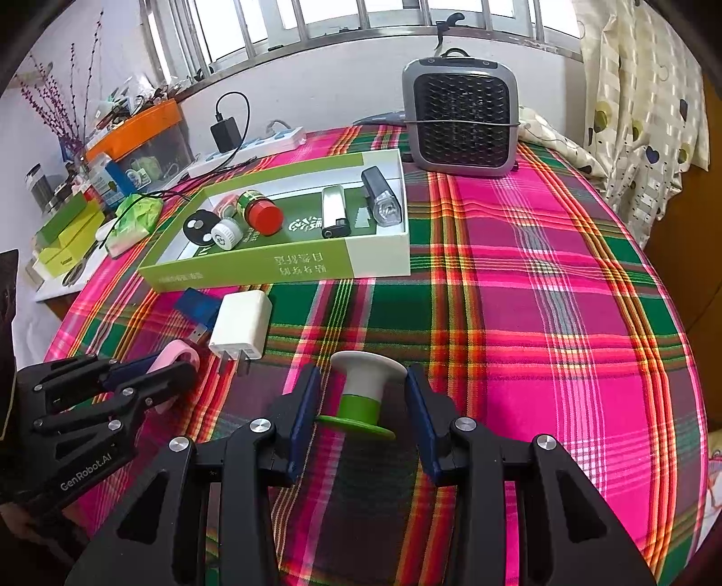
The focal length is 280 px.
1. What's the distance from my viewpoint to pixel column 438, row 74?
18.3 cm
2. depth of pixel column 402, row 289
17.4 cm
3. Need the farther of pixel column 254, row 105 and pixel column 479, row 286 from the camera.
pixel column 254, row 105
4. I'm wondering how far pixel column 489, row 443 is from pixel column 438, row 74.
27.9 cm
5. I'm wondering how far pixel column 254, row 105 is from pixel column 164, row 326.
61.9 cm
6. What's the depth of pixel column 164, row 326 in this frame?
19.1 cm
